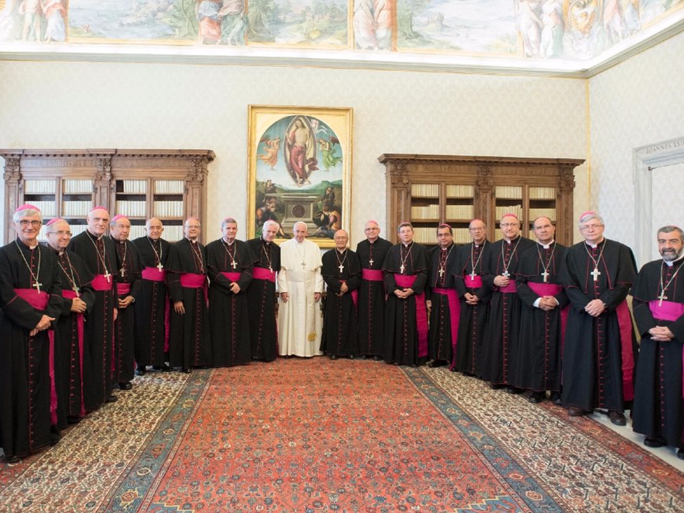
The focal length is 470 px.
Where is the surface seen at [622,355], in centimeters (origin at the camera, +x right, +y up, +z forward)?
(263, -93, 461)

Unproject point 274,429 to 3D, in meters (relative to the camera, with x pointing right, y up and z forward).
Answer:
(-0.59, -1.51, 4.09)

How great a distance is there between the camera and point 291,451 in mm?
3653

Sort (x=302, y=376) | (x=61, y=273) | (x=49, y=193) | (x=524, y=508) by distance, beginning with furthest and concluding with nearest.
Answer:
1. (x=49, y=193)
2. (x=302, y=376)
3. (x=61, y=273)
4. (x=524, y=508)

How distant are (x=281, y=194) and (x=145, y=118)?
2.71m

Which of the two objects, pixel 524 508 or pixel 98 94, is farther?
pixel 98 94

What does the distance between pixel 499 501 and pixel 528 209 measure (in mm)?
6339

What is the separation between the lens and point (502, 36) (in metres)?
8.65

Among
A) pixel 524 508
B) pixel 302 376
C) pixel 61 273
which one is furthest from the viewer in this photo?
pixel 302 376

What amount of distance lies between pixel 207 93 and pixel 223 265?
11.5ft

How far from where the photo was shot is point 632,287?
441 cm

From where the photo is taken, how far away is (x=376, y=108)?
27.9 feet

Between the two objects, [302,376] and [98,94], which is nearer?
[302,376]

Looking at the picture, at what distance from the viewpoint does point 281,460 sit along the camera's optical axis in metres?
3.50

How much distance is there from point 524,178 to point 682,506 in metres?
6.24

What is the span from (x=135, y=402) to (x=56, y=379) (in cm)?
119

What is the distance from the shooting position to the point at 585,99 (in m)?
8.96

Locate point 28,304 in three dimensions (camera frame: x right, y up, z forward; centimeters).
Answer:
(-231, -36, 335)

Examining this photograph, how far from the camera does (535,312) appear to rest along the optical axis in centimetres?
522

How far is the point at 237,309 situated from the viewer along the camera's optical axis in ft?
21.3

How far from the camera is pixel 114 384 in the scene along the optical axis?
5.06 metres

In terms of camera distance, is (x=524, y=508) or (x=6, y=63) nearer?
(x=524, y=508)

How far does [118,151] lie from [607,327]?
284 inches
